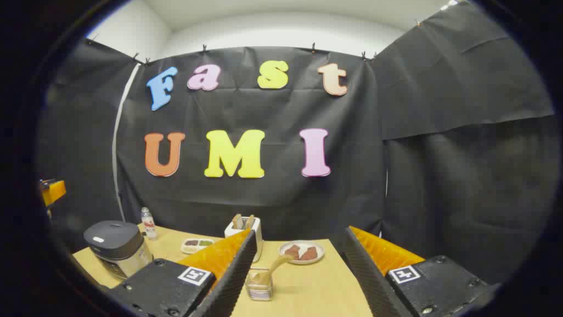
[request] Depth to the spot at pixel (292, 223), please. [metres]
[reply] 0.943 m
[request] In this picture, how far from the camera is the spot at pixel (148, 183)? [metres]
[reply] 0.904 m
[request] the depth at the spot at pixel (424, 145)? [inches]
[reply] 25.8 in
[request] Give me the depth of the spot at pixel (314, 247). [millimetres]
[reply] 705 mm
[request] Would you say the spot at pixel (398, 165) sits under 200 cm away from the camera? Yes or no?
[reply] Yes
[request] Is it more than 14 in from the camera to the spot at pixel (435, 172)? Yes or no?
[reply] Yes
